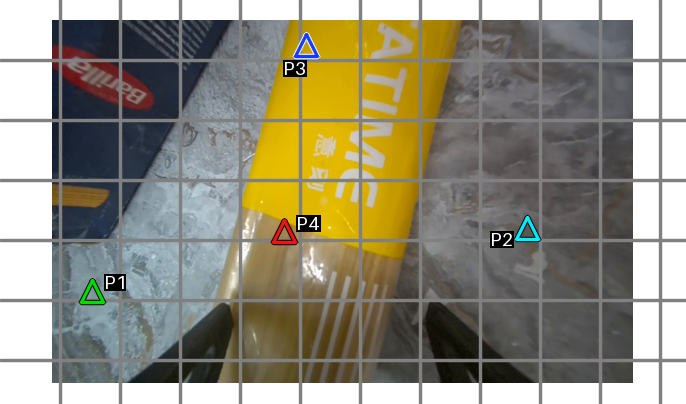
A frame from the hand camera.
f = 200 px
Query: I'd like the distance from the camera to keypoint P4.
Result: 0.084 m.
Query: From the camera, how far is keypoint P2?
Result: 0.092 m.
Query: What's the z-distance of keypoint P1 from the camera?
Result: 0.138 m.
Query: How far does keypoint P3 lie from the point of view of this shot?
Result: 0.091 m.
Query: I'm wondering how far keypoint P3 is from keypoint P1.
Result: 0.202 m.
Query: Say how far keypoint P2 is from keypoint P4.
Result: 0.110 m.
